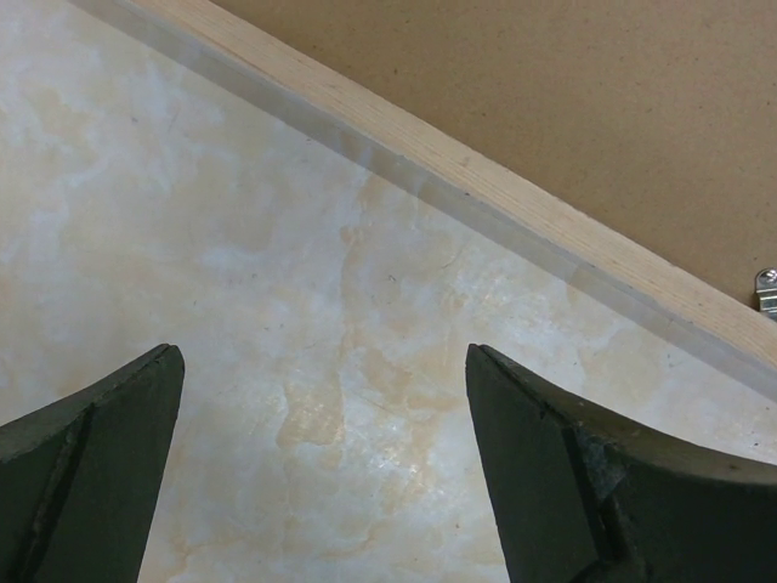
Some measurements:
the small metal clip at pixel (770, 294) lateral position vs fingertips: 7 inches to the right
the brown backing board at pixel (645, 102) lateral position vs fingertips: 5 inches to the right
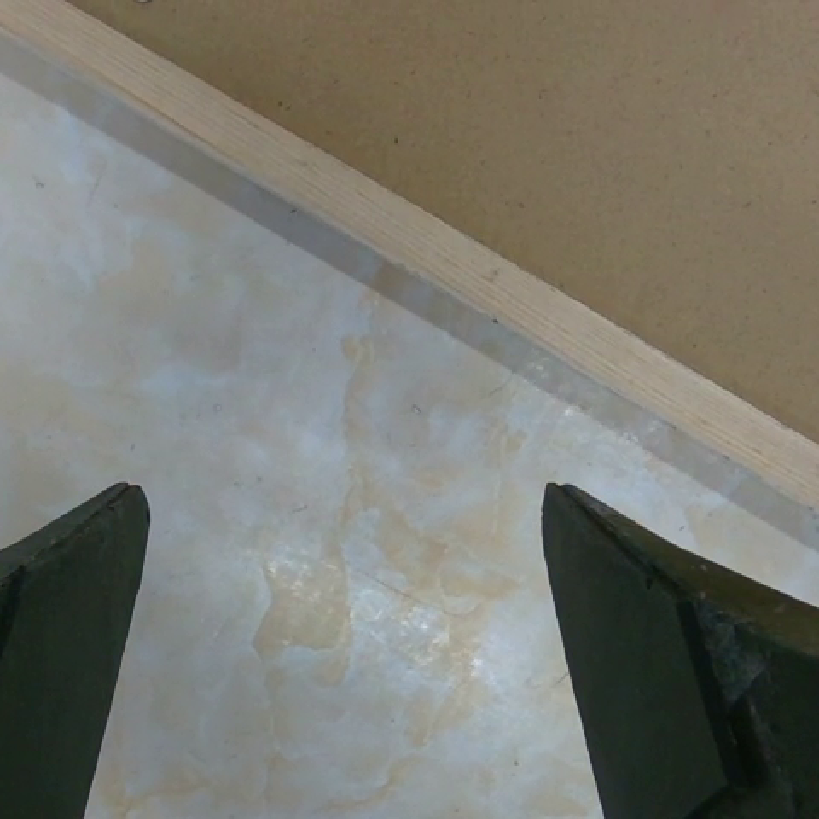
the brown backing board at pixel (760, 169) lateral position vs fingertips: 4 inches to the right
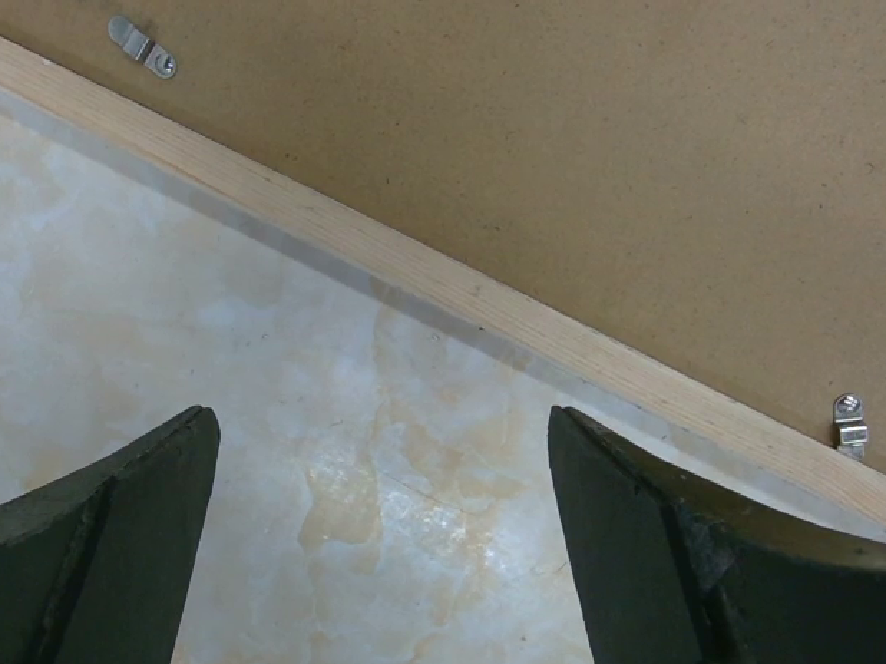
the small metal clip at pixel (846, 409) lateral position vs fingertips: 6 inches to the right
